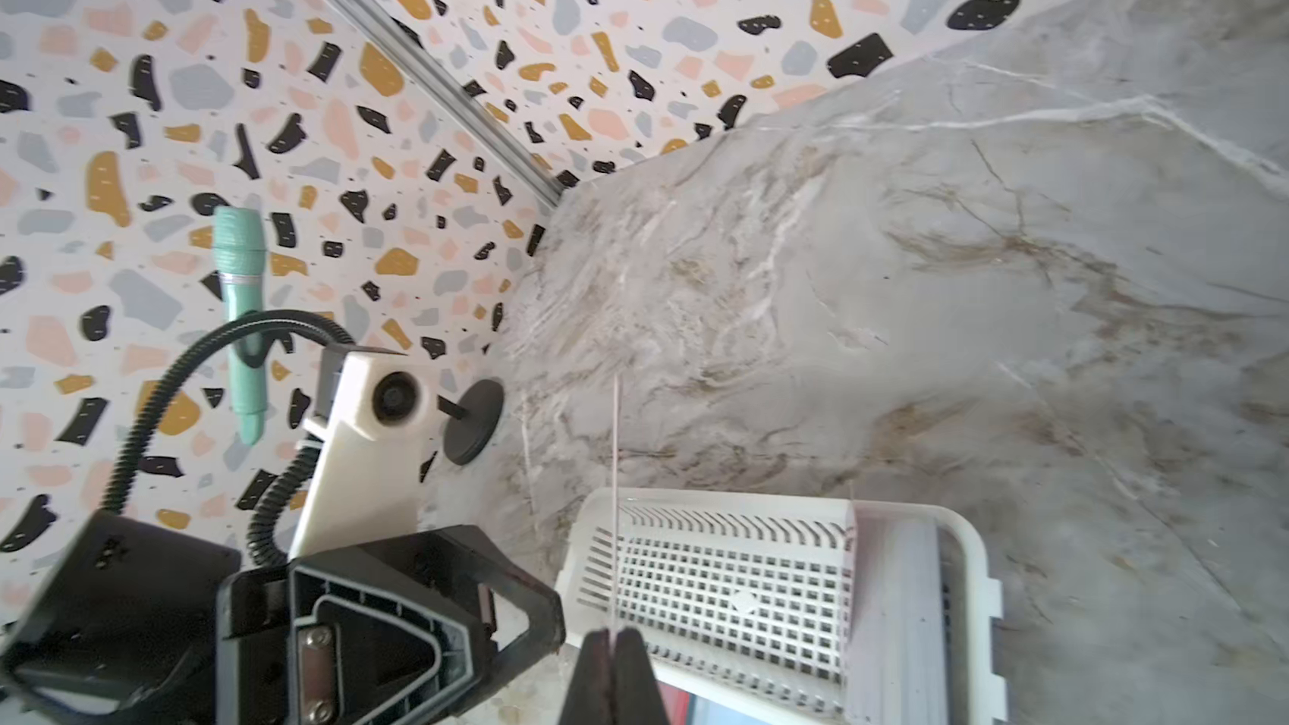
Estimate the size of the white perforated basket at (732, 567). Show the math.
Real size ≈ 27.1 cm
Edge pixels: (579, 513), (990, 666)
Size in the image = √((990 − 579)² + (666 − 513)²) = 439 px
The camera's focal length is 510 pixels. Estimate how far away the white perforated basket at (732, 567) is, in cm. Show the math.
Depth = focal length × real size ÷ size in the image = 510 × 27.1 ÷ 439 = 31.5 cm
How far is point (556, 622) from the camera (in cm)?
16.3
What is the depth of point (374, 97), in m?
0.729
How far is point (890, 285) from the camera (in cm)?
36.3
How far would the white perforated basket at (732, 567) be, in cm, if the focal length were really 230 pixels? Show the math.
Depth = focal length × real size ÷ size in the image = 230 × 27.1 ÷ 439 = 14.2 cm
